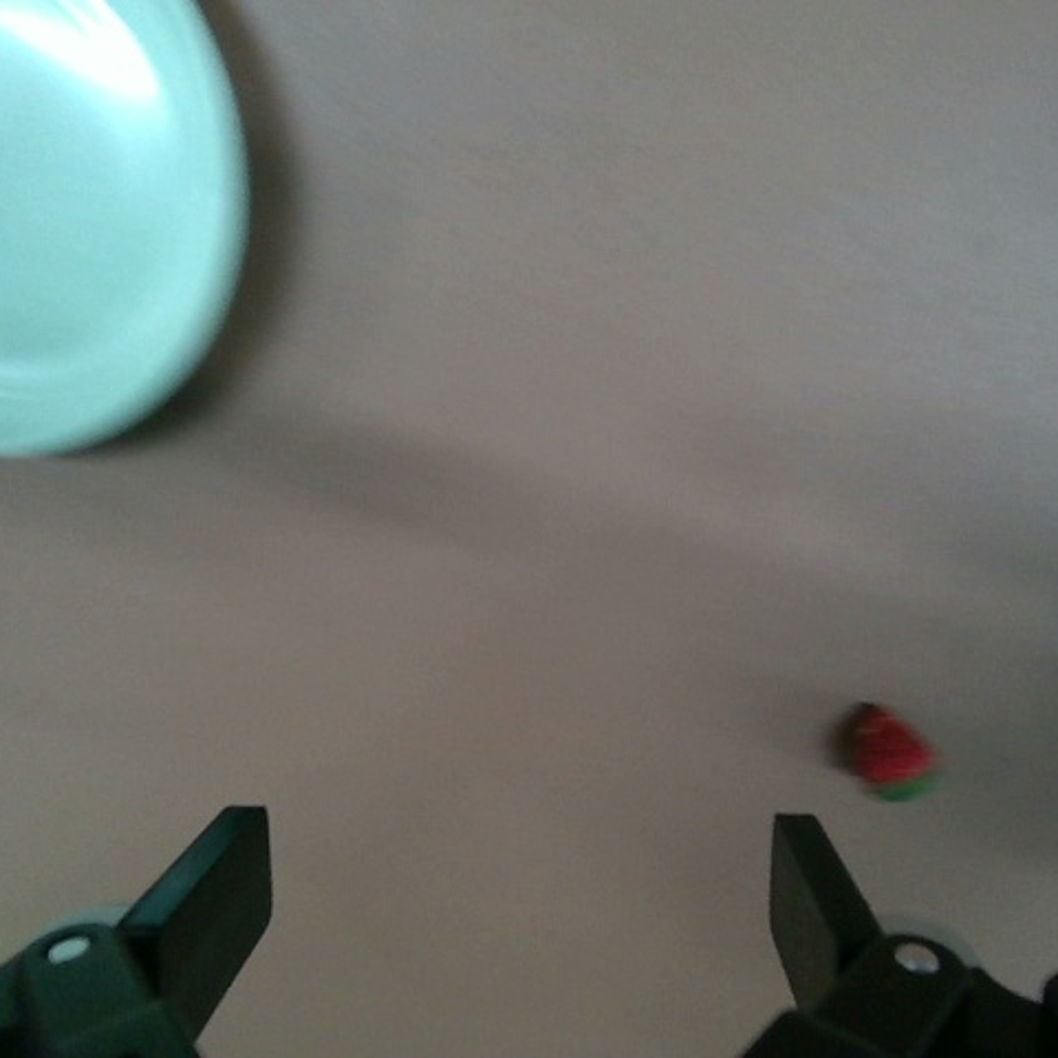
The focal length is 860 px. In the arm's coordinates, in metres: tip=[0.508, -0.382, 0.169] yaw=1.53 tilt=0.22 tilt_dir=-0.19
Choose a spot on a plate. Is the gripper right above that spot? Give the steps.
Plate: pixel (56, 197)
Spot straight below the gripper: (563, 563)
Gap right in the image ≈ -0.171 m
Gap up in the image ≈ 0.136 m
Image right, in the arm's axes = (cos(yaw), sin(yaw)) = (cos(1.53), sin(1.53)) = (0.041, 0.999)
Image up, in the arm's axes = (-sin(yaw), cos(yaw)) = (-0.999, 0.041)
Move = gap right × image right + gap up × image up = -0.171 × (0.041, 0.999) + 0.136 × (-0.999, 0.041) = (-0.143, -0.165) m
Goal = tip + move = (0.508, -0.382) + (-0.143, -0.165) = (0.365, -0.547) m
Distance to move = √((-0.143)² + (-0.165)²) = 0.218 m
Lined up (within 0.02 m)? 0.218 ≥ 0.02, so no
